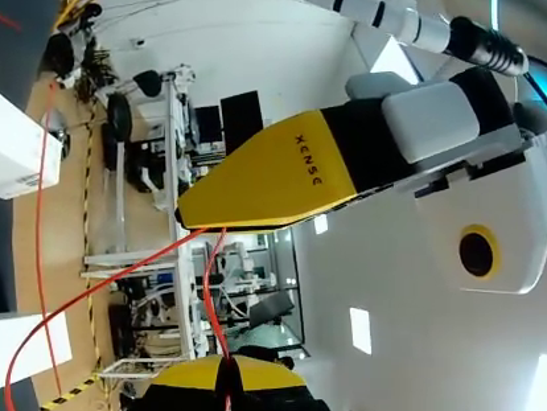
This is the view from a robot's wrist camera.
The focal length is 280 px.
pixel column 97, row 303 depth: 1666 mm
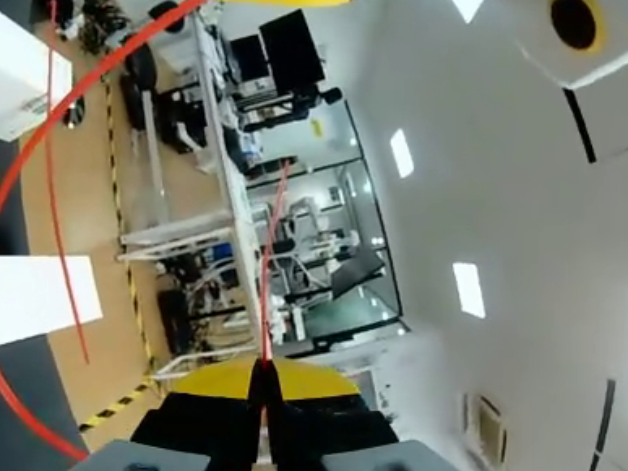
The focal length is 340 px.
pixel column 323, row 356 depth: 4625 mm
